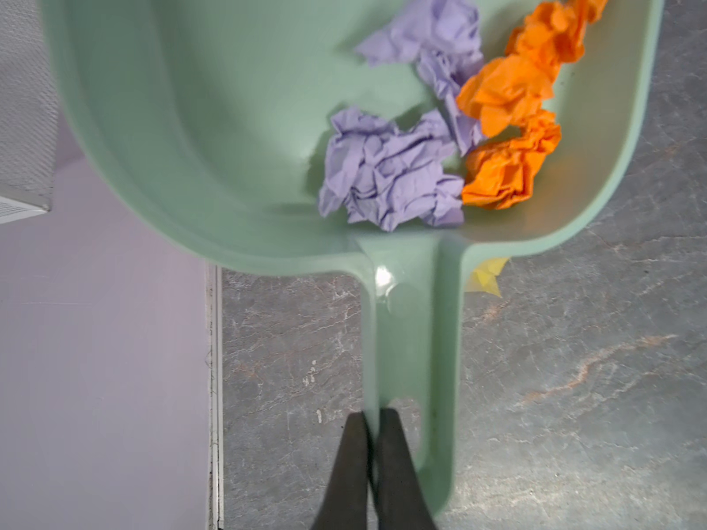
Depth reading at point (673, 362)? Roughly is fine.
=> Roughly 31 cm from the viewpoint.
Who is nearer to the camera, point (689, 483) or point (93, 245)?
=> Point (689, 483), I think.
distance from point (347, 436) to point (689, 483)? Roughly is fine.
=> Somewhere around 44 cm.
